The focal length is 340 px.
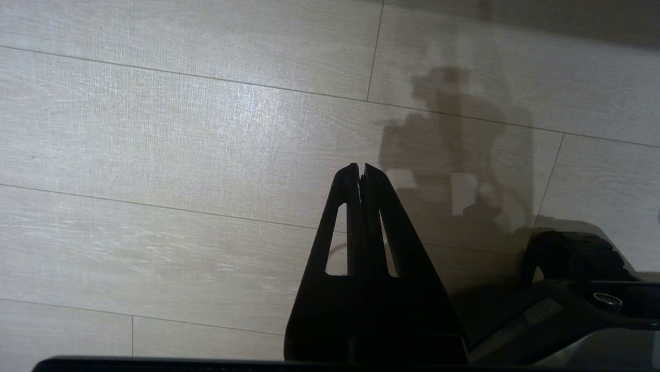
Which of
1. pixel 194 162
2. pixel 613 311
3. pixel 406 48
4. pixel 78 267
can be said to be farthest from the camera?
pixel 78 267

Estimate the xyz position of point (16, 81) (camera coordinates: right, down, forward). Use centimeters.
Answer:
(-43.7, -14.6, 46.8)

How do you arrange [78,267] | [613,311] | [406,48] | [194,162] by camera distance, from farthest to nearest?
[78,267] → [194,162] → [406,48] → [613,311]

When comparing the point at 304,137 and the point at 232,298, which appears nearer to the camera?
the point at 304,137

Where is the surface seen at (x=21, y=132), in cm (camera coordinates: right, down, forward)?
(-44.6, -7.7, 48.5)

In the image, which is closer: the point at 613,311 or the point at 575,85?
the point at 613,311

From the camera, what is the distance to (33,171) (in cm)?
49.9

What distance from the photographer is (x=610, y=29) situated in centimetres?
44.3

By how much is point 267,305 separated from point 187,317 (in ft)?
0.447

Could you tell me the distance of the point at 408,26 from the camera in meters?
0.446

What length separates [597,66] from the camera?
0.455 m

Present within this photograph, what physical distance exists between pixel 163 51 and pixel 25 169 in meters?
0.282

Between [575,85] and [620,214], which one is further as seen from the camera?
[620,214]

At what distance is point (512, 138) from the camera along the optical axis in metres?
0.480

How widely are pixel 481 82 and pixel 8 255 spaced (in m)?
0.768

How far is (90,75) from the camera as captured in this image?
46.4cm

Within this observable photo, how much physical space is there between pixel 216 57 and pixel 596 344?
51.8 centimetres

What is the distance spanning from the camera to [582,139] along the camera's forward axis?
48.0cm

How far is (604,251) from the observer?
16.48 inches

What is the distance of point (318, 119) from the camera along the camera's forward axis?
18.74 inches

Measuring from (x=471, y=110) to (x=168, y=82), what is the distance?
0.423 m

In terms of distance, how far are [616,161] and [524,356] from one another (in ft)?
1.186

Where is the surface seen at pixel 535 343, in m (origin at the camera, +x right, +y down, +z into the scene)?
(0.186, 0.142, 0.299)
